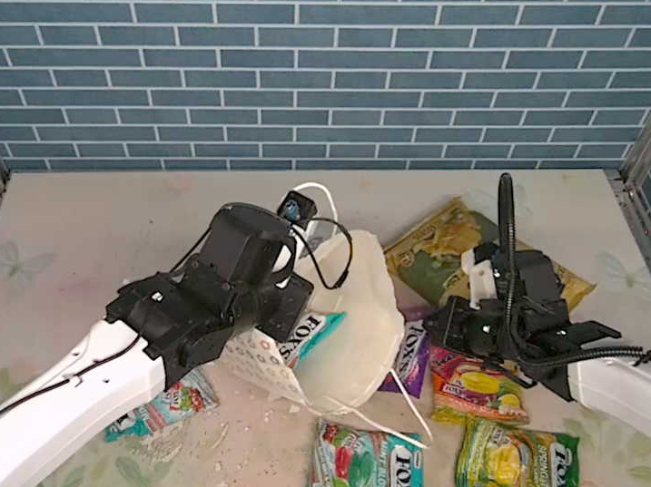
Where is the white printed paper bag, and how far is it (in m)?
(351, 373), 0.881 m
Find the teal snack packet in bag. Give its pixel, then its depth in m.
(369, 476), 0.845 m
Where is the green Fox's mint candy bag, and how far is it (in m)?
(194, 395), 0.927 m
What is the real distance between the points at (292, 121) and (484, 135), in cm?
35.1
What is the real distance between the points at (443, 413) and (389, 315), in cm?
17.2
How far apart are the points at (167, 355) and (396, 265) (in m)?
0.601
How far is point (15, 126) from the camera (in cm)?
119.0
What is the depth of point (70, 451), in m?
0.483
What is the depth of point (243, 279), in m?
0.585
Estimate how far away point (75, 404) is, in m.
0.476
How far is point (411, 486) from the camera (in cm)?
85.7
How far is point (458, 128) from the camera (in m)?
1.196
